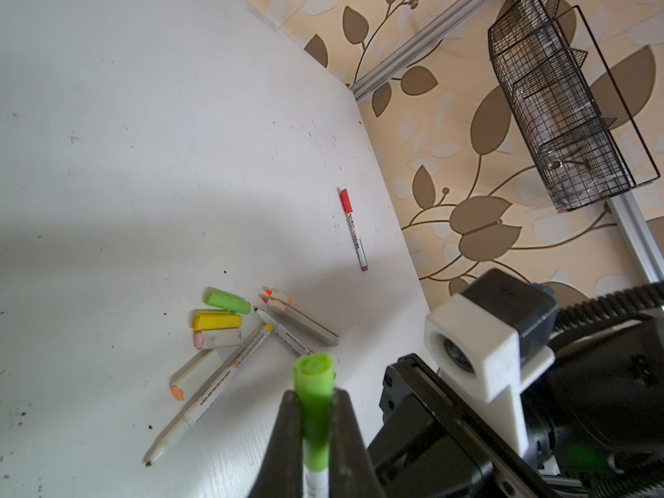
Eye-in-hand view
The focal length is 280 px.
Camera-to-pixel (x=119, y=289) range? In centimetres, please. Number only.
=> 18.1
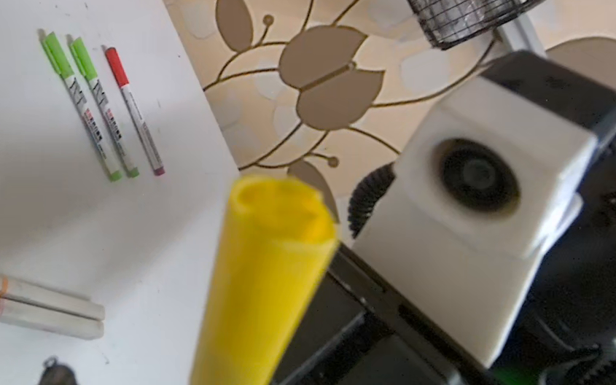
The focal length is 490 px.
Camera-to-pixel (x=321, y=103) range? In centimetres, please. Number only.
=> 78.8
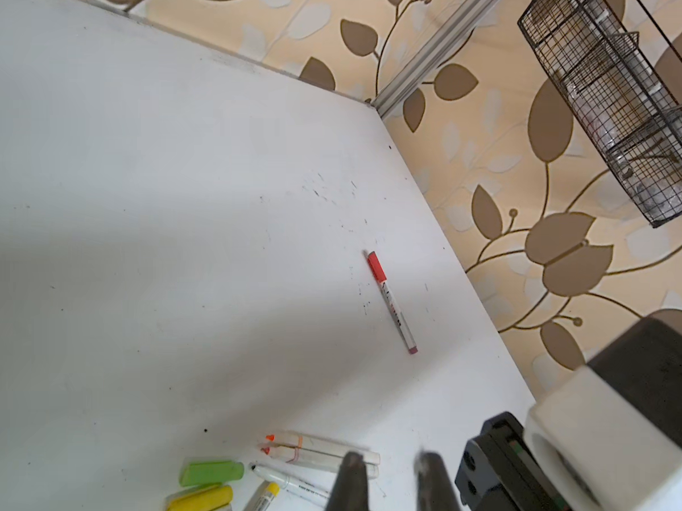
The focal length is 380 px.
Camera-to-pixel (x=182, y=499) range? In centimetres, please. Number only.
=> 26.2
